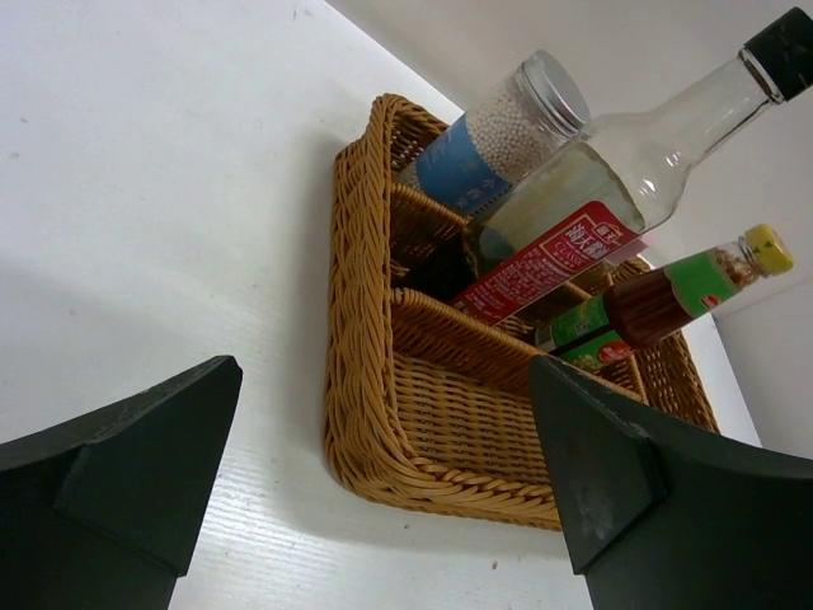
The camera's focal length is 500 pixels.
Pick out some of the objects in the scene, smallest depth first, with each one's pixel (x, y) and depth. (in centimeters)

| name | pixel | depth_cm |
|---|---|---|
| sauce bottle | [624, 176] | 24.4 |
| clear plastic jar | [539, 107] | 29.5 |
| brown wicker basket | [427, 408] | 31.6 |
| sauce bottle | [639, 311] | 34.5 |

